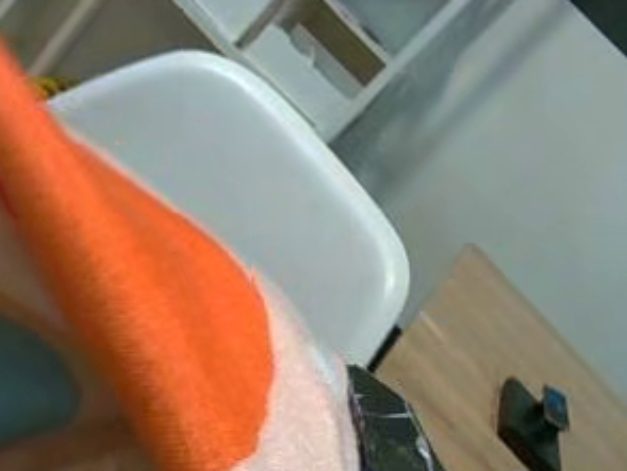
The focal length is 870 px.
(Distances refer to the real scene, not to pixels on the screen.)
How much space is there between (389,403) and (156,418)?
0.030m

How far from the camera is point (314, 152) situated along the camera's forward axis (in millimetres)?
718

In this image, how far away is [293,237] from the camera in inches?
27.28

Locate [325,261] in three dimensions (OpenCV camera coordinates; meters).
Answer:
(0.008, 0.021, 0.685)

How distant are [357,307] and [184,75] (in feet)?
0.809

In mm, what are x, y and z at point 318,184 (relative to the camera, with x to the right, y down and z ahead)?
(3, -41, 707)

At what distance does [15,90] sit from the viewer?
7.5cm

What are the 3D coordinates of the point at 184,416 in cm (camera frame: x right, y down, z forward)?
(-1.0, 1.5, 6.8)

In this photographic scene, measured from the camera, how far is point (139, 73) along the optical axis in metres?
0.735

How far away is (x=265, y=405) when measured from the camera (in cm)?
7.4

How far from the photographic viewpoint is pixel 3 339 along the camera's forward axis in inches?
3.27

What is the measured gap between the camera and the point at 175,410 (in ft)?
0.224

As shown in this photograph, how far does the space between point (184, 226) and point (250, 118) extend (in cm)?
64.7

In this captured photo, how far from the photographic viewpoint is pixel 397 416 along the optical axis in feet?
0.289

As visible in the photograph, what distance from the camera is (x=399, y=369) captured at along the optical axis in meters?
0.757

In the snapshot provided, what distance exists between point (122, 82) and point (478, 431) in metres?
0.426
